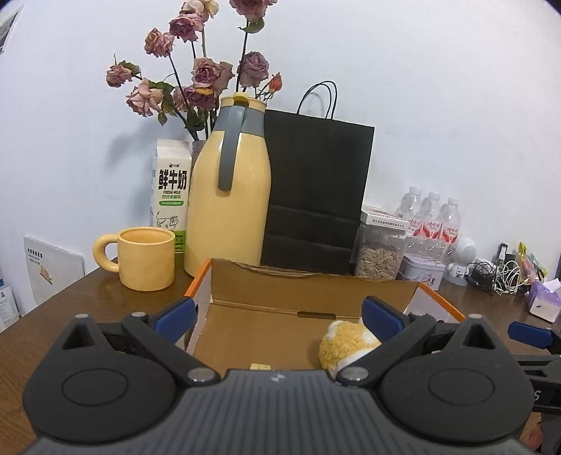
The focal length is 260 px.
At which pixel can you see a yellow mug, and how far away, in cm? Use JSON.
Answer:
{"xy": [146, 257], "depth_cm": 33.9}

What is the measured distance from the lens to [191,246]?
42.1 centimetres

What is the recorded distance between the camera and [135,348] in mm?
77

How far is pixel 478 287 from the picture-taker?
1.903ft

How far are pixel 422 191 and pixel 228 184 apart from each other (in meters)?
0.522

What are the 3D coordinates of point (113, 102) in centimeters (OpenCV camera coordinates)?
(-49.7, -39.6, 59.8)

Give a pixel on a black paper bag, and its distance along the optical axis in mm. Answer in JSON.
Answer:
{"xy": [316, 203], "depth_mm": 531}

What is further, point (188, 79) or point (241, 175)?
point (188, 79)

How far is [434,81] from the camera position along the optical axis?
1.768ft

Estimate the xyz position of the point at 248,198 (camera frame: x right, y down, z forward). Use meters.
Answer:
(-0.046, -0.055, 0.403)

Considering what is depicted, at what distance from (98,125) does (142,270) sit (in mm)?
592

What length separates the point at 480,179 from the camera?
0.594 m

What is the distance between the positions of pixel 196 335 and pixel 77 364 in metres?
0.233

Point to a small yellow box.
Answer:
[260, 366]

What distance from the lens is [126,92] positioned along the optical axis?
1.938 feet

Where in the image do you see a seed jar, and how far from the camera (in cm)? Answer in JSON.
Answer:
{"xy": [380, 250], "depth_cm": 52.9}

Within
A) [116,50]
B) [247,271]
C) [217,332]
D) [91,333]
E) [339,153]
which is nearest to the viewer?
[91,333]

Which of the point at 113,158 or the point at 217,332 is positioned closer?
the point at 217,332

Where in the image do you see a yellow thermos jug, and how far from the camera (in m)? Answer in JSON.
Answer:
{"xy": [230, 196], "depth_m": 0.387}

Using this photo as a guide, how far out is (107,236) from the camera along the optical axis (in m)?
0.349

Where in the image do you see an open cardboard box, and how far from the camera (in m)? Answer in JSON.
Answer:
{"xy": [309, 291], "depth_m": 0.361}

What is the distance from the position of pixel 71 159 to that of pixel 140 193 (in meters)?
0.325

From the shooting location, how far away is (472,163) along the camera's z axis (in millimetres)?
587
